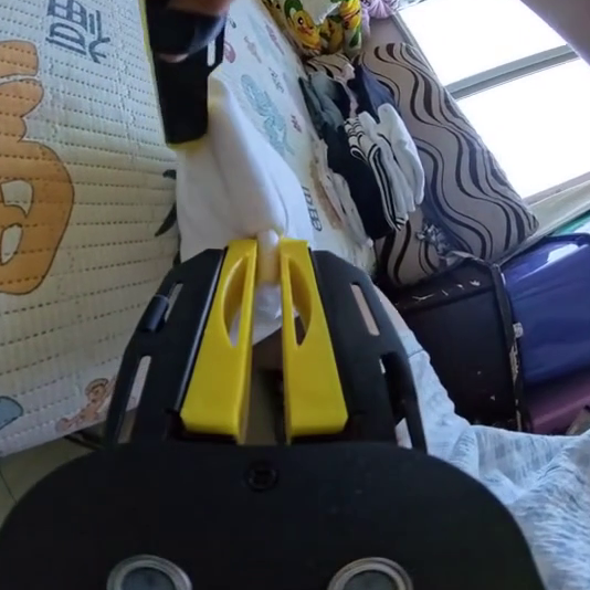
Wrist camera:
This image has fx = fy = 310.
Prompt: So which is further, the spot at column 322, row 2 or the spot at column 388, row 44?
Response: the spot at column 388, row 44

Prompt: what is distance of the spot at column 442, row 119 to the camera
Roughly is fine.
Response: 103 cm

Prompt: Which is farther out, the spot at column 43, row 230 or the spot at column 148, row 344?
Response: the spot at column 43, row 230

Prompt: What's the distance from my viewpoint to the spot at column 484, row 380? Roughly is fine.
Response: 83 cm

Prompt: How far is the spot at column 411, row 232 from where the picture was taken? Roughly is fine.
Response: 111 cm

